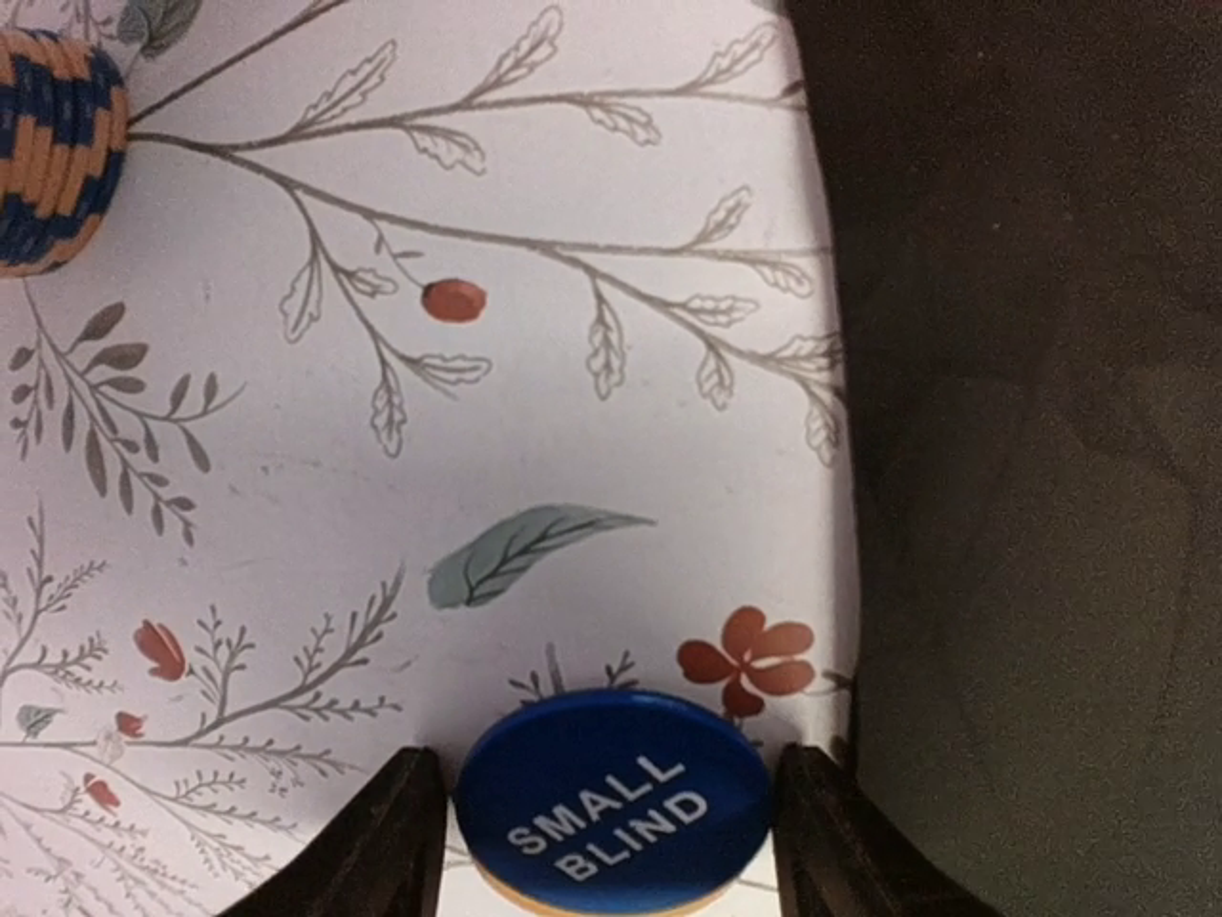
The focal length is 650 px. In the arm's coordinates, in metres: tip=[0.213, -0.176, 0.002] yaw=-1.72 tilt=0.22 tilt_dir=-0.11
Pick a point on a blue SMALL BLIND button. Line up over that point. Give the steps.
Blue SMALL BLIND button: at (604, 801)
Where the gripper would land: (608, 779)
Error right in the image ≈ 0.000 m
Error up in the image ≈ 0.001 m
Image right, in the arm's axes = (cos(yaw), sin(yaw)) = (cos(-1.72), sin(-1.72)) = (-0.149, -0.989)
Image up, in the arm's axes = (-sin(yaw), cos(yaw)) = (0.989, -0.149)
Move = error right * image right + error up * image up = 0.000 * (-0.149, -0.989) + 0.001 * (0.989, -0.149) = (0.001, 0.000) m
New position = tip + move = (0.213, -0.176) + (0.001, 0.000) = (0.214, -0.176) m
Distance to move = sqrt(0.001^2 + 0.000^2) = 0.001 m
Lined up before the move (within 0.02 m)? 0.001 < 0.02, so yes
